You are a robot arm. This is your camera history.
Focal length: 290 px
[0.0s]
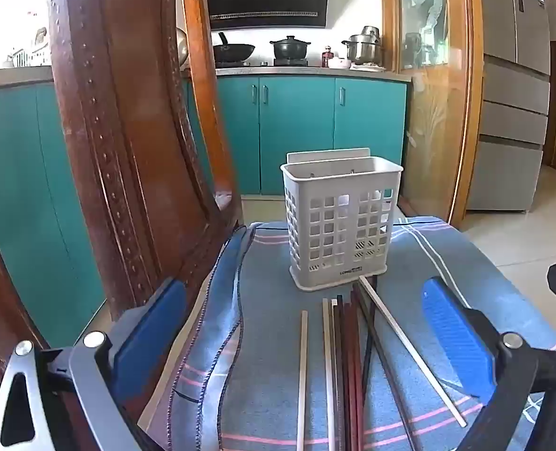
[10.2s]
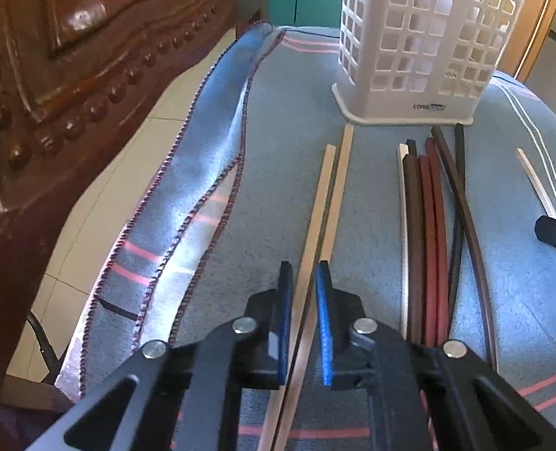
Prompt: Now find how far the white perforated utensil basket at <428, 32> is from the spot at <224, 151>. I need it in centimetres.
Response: 16.8 cm

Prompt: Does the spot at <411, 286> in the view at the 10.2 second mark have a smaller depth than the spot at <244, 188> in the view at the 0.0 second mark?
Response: yes

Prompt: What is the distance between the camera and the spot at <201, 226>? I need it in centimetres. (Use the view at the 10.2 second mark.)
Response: 15.5 cm

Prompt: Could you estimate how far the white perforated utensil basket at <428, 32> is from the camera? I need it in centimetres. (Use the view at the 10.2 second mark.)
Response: 14.9 cm

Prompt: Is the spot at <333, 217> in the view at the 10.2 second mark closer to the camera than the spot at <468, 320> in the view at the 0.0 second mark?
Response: no

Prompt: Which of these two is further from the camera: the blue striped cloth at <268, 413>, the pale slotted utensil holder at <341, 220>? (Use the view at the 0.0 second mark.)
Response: the pale slotted utensil holder

